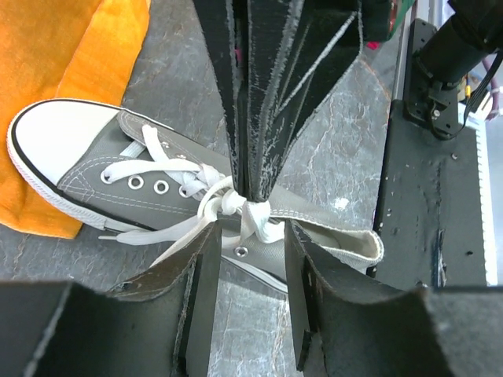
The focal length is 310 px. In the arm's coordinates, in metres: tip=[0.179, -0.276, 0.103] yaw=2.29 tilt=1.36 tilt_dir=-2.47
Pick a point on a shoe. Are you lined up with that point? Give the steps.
Shoe: at (111, 166)
Spot straight below the gripper: (252, 228)
Offset right in the image ≈ -0.079 m
Offset up in the image ≈ 0.044 m
Image right, in the arm's axes = (cos(yaw), sin(yaw)) = (cos(2.29), sin(2.29)) = (-0.659, 0.752)
Image up, in the arm's axes = (-sin(yaw), cos(yaw)) = (-0.752, -0.659)
Move = offset right × image right + offset up × image up = -0.079 × (-0.659, 0.752) + 0.044 × (-0.752, -0.659) = (0.019, -0.088) m
Goal = tip + move = (0.179, -0.276) + (0.019, -0.088) = (0.198, -0.364) m
Distance to move = √(0.019² + (-0.088)²) = 0.090 m
Lined up (within 0.02 m)? 0.090 ≥ 0.02, so no
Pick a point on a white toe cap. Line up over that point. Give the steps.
White toe cap: at (56, 129)
Spot straight below the gripper: (252, 228)
Offset right in the image ≈ -0.119 m
Offset up in the image ≈ 0.072 m
Image right, in the arm's axes = (cos(yaw), sin(yaw)) = (cos(2.29), sin(2.29)) = (-0.659, 0.752)
Image up, in the arm's axes = (-sin(yaw), cos(yaw)) = (-0.752, -0.659)
Move = offset right × image right + offset up × image up = -0.119 × (-0.659, 0.752) + 0.072 × (-0.752, -0.659) = (0.024, -0.137) m
Goal = tip + move = (0.179, -0.276) + (0.024, -0.137) = (0.203, -0.413) m
Distance to move = √(0.024² + (-0.137)²) = 0.139 m
Lined up before the move (within 0.02 m)? 0.139 ≥ 0.02, so no
